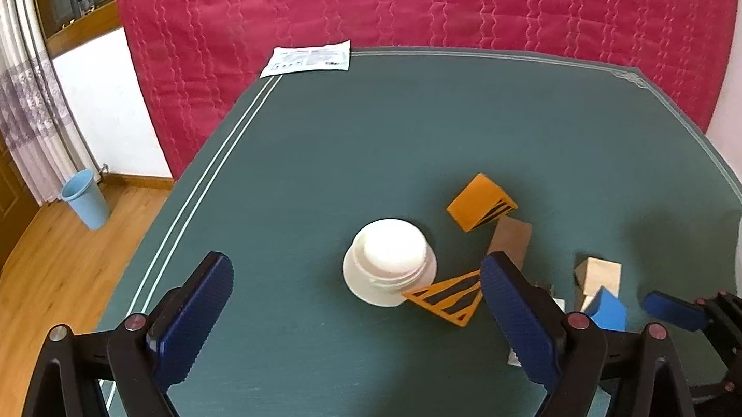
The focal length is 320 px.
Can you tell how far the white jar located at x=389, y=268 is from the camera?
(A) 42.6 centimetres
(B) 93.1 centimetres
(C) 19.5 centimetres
C
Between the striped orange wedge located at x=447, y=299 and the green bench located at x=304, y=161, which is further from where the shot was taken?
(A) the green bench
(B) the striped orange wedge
A
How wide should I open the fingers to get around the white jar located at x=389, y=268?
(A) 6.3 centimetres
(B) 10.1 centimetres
A
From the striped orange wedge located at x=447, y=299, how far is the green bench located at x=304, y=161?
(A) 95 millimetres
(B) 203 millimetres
B
